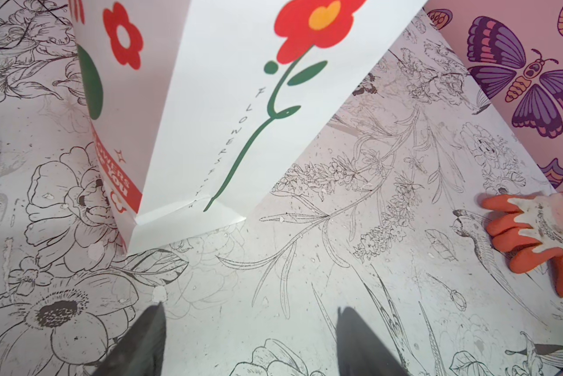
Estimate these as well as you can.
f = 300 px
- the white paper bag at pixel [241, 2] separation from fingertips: 9.1 centimeters
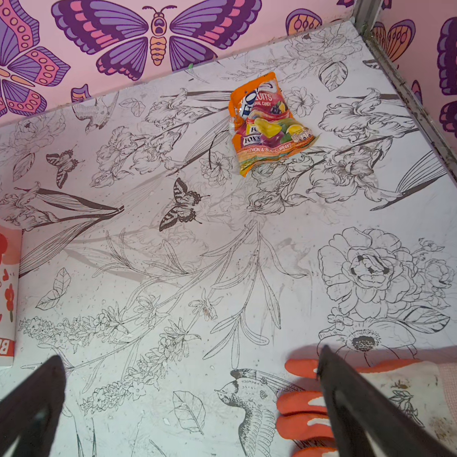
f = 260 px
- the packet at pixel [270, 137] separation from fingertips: 34.9 centimeters
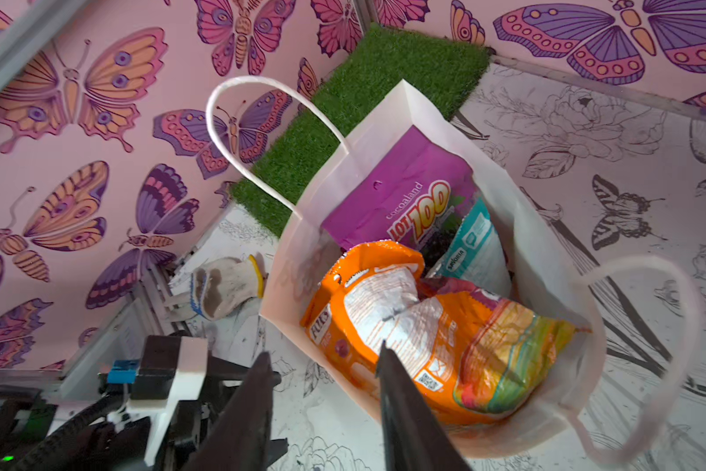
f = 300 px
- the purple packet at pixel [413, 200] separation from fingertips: 17.8 centimeters
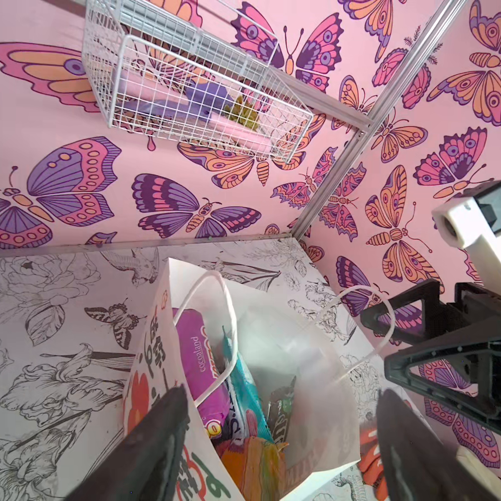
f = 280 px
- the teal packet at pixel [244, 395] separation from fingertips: 23.7 centimeters
